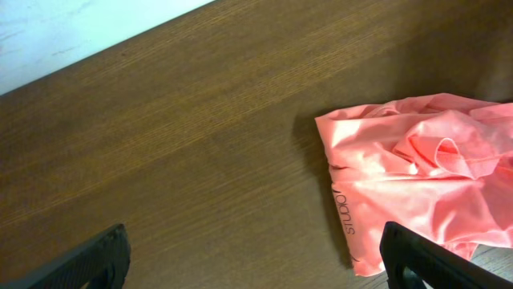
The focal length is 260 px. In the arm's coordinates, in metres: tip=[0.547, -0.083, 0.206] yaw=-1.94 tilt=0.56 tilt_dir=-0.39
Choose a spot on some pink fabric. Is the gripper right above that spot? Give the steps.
Pink fabric: at (419, 149)
Where the gripper would land: (253, 192)
Offset right in the image ≈ 0.159 m
Offset up in the image ≈ 0.046 m
Image right, in the arm's axes = (cos(yaw), sin(yaw)) = (cos(-1.94), sin(-1.94)) = (-0.361, -0.933)
Image up, in the arm's axes = (-sin(yaw), cos(yaw)) = (0.933, -0.361)
Move = offset right × image right + offset up × image up = 0.159 × (-0.361, -0.933) + 0.046 × (0.933, -0.361) = (-0.014, -0.165) m
Target = tip + move = (0.547, -0.083) + (-0.014, -0.165) = (0.533, -0.248) m
Distance to move = √((-0.014)² + (-0.165)²) = 0.166 m
Lined up (within 0.02 m)? 0.166 ≥ 0.02, so no
